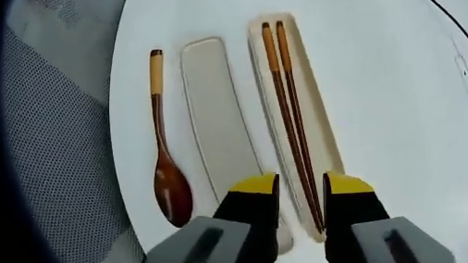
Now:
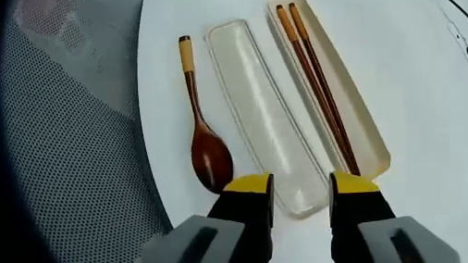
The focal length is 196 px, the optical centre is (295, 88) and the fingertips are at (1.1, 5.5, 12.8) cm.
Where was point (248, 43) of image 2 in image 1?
[222, 67]
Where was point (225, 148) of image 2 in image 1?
[185, 182]
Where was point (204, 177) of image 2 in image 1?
[164, 209]
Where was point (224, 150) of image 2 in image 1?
[184, 184]
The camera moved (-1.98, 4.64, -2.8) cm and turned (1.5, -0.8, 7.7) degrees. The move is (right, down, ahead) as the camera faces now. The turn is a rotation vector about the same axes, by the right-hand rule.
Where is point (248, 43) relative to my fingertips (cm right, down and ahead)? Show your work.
In image 1: (222, 67)
Lens distortion: small
With the camera's turn undone = (222, 67) rotated by (-1.5, 0.8, -7.7) degrees = (223, 82)
Parallax in y = 82 - 43 = 39 px
Pixels from centre = 82 - 88 = -6 px
Depth = (focal length × move down - pixels from centre × move ahead) / parallax = (196 × 4.64 - (-6) × (-2.8)) / 39 = (909.44 - 16.8) / 39 = 892.64 / 39 = 22.9 cm
Right of the camera ≈ -5.8 cm
Down from the camera ≈ -5.4 cm
Offset = (right, down, depth) - fingertips = (-5.8, -5.4, 22.9) - (1.1, 5.5, 12.8) = (-6.9, -10.9, 10.1) cm
Would the fingertips close on that exact spot? no
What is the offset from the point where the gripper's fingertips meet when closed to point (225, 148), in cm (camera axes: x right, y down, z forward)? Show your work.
In image 1: (185, 182)
Lens distortion: too large to triangulate
Depth by eye ≈ 17.0 cm
Right of the camera ≈ -6.7 cm
Down from the camera ≈ 5.7 cm
Offset = (right, down, depth) - fingertips = (-6.7, 5.7, 17.0) - (1.1, 5.5, 12.8) = (-7.8, 0.2, 4.2) cm
Would the fingertips close on that exact spot? no
